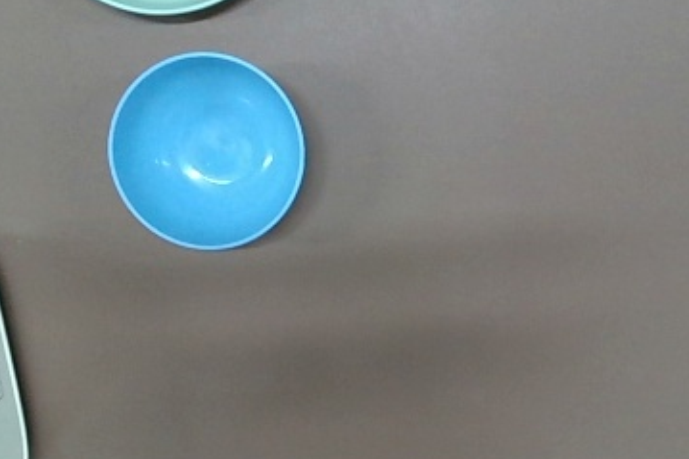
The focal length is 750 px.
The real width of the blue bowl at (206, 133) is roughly 13 centimeters.
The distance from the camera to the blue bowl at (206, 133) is 55 centimeters.
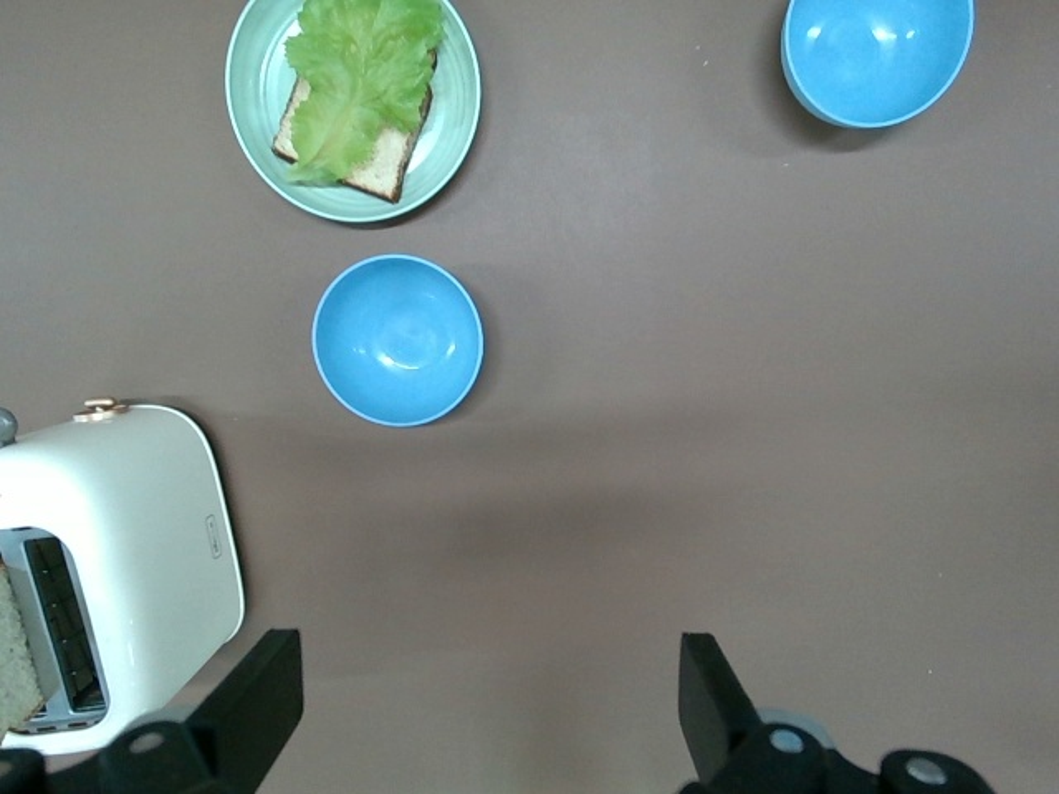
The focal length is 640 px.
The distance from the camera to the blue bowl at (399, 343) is 55 centimeters.
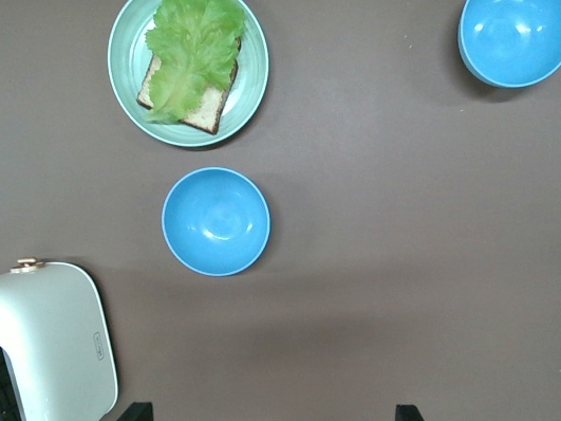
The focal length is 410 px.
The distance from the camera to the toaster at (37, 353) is 43 centimeters.
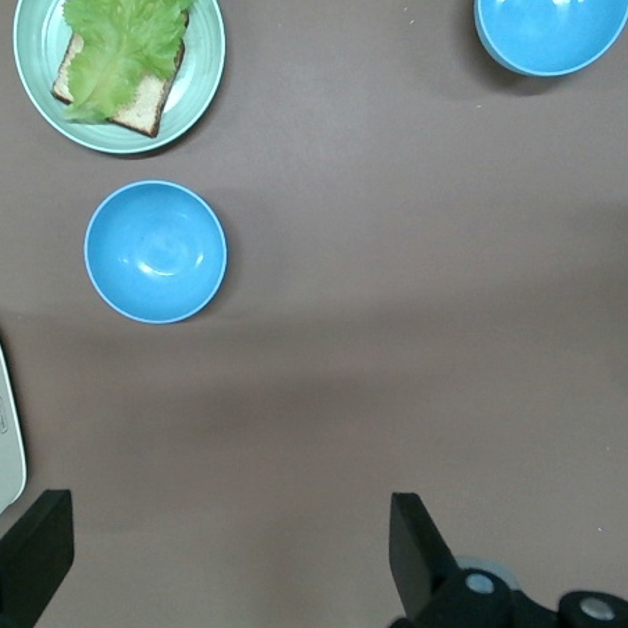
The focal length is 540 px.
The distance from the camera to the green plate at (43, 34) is 52 centimeters.
